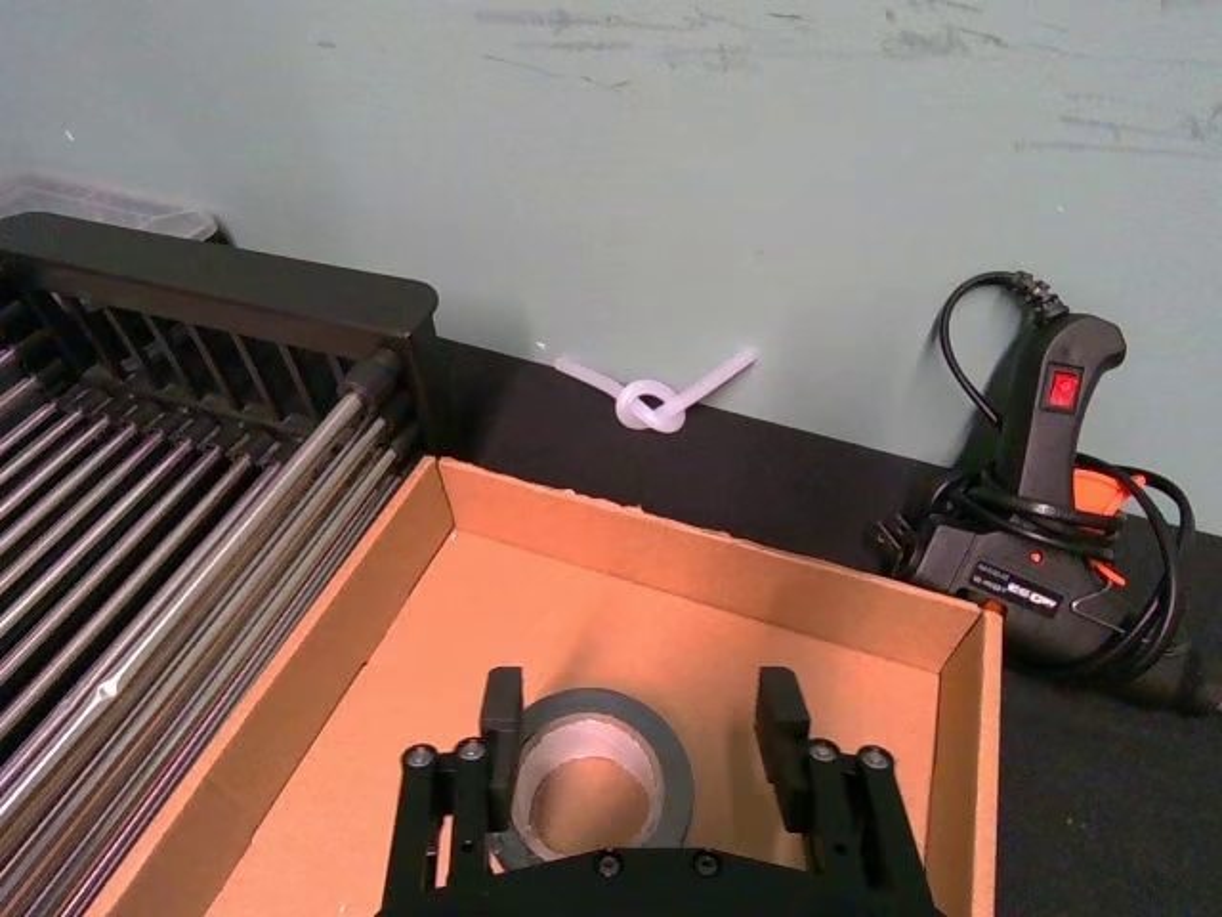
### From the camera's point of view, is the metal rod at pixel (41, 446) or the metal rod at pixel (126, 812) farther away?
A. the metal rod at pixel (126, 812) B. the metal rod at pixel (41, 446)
B. the metal rod at pixel (41, 446)

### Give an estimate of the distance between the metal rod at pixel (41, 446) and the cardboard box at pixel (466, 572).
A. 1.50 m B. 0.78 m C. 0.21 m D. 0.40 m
C. 0.21 m

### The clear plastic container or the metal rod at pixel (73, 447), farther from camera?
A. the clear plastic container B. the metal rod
A. the clear plastic container

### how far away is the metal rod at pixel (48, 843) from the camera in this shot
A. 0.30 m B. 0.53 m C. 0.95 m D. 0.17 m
D. 0.17 m

